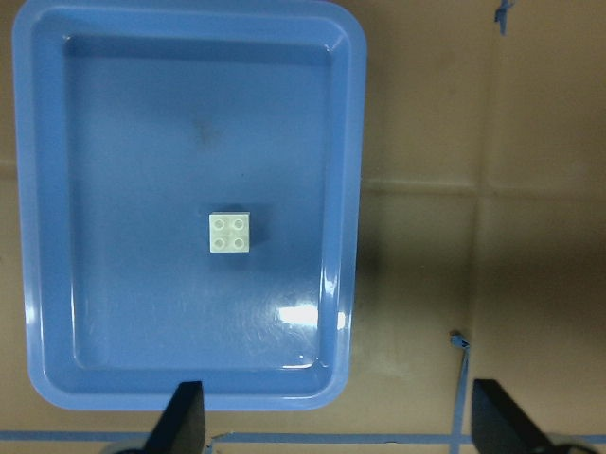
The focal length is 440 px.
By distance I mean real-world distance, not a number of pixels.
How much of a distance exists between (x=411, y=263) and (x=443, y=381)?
0.385 feet

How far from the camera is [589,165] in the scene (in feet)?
1.193

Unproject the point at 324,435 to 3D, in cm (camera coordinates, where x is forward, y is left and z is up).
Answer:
(40.3, -1.2, -19.1)

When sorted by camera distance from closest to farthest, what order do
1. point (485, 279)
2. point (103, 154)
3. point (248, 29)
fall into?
1. point (248, 29)
2. point (103, 154)
3. point (485, 279)

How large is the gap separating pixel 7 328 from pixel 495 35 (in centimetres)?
48.5

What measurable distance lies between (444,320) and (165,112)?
29.4 centimetres

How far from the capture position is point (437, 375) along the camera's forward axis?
0.400m

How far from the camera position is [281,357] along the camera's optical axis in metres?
0.383

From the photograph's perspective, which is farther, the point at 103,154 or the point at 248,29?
the point at 103,154

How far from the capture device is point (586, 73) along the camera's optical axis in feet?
1.171

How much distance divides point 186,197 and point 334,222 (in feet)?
0.407

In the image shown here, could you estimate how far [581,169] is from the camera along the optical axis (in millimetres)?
363

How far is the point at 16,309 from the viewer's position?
0.385 metres

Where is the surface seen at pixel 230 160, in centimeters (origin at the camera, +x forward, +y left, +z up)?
(36.0, 6.5, 5.3)

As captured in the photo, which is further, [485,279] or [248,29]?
[485,279]

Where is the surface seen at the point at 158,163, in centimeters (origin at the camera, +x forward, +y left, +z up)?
(35.9, 12.3, 5.1)

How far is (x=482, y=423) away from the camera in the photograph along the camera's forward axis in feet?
0.423

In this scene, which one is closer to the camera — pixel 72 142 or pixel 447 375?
pixel 72 142

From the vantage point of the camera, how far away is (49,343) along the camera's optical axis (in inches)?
13.47

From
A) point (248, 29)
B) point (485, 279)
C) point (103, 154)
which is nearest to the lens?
point (248, 29)

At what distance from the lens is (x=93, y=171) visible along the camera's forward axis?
1.170ft

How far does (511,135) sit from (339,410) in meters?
0.283

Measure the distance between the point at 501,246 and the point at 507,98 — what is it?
12.3 cm
